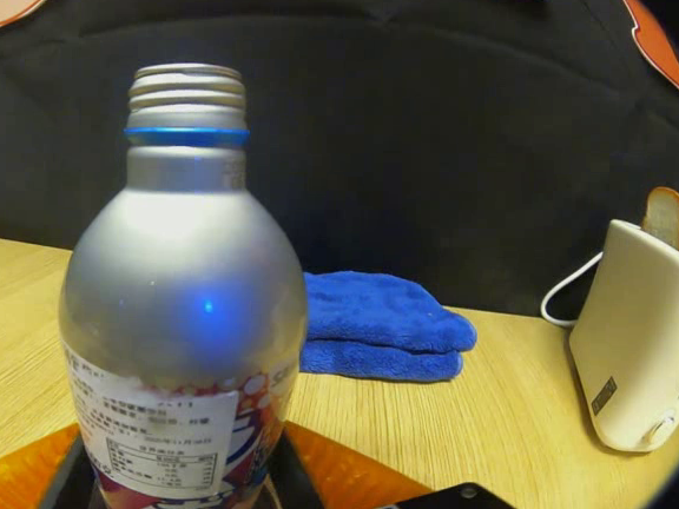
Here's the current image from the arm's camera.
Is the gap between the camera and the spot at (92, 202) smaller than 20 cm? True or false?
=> false
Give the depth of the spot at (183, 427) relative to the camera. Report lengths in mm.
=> 67 mm
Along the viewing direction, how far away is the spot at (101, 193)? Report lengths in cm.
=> 35.5 cm
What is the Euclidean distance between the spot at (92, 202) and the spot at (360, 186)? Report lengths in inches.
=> 11.7 in
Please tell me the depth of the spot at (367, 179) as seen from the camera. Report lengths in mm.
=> 338 mm
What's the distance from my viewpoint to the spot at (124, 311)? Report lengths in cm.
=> 5.9 cm
